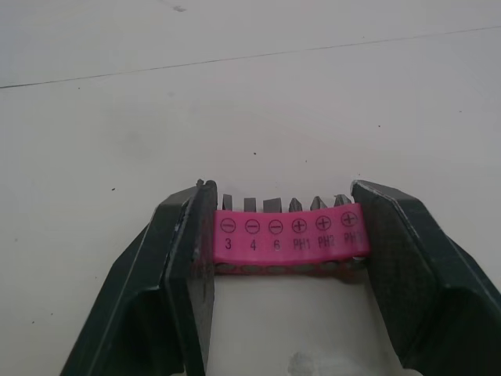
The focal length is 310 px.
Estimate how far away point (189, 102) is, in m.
0.150
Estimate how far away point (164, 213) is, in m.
0.071
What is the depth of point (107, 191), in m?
0.114
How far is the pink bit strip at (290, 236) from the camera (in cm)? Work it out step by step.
Actual size ≈ 1.6 cm
Endpoints: (289, 213), (292, 268)
Size in the image = √((292 − 289)² + (268 − 213)²) = 55 px
Distance = focal length × actual size ÷ size in the image = 310 × 1.6 ÷ 55 = 9.0 cm
